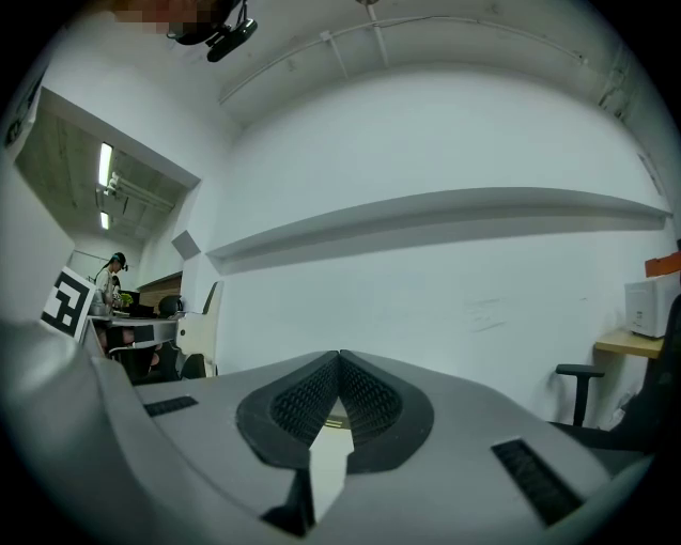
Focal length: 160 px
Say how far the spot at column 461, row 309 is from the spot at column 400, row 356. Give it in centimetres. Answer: Just about 31.4 cm.
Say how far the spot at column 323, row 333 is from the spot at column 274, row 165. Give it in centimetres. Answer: Just about 109.0 cm.
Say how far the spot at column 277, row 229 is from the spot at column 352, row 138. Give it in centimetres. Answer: Just about 63.8 cm.
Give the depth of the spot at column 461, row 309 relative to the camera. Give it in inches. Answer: Roughly 21.8 in.
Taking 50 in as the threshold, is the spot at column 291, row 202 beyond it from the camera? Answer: No
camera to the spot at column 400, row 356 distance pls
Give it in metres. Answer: It's about 0.601 m away.
